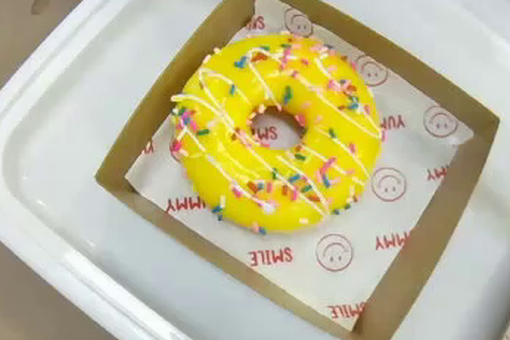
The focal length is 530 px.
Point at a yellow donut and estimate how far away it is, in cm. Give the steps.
Position in the image: (269, 189)
Opposite edges: (226, 45), (328, 215)
Size in pixels = √((328 - 226)² + (215 - 45)²) = 198 px
Real size ≈ 8.9 cm
Depth = focal length × real size / size in pixels = 530 × 8.9 / 198 = 23.8 cm
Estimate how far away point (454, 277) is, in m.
0.258
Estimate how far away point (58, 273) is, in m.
0.215
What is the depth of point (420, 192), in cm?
26.0
